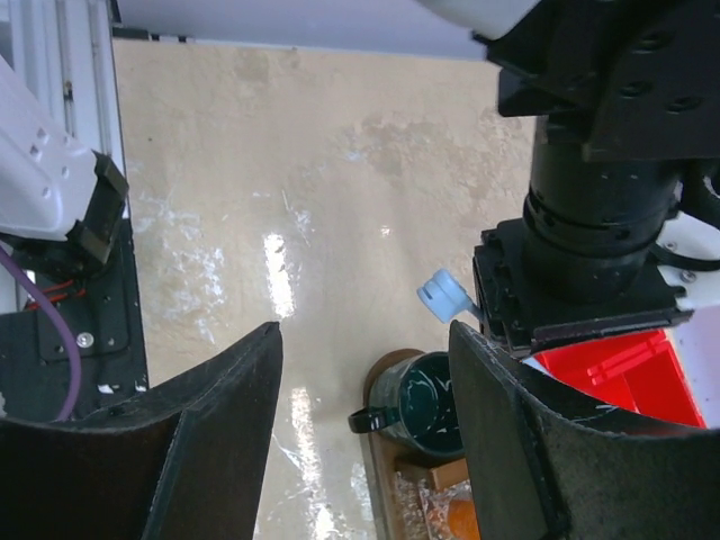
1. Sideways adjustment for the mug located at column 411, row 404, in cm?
4.4 centimeters to the right
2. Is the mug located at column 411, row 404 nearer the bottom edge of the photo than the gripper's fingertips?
yes
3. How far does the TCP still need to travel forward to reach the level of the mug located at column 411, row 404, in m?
0.107 meters
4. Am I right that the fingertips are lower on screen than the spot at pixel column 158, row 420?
no
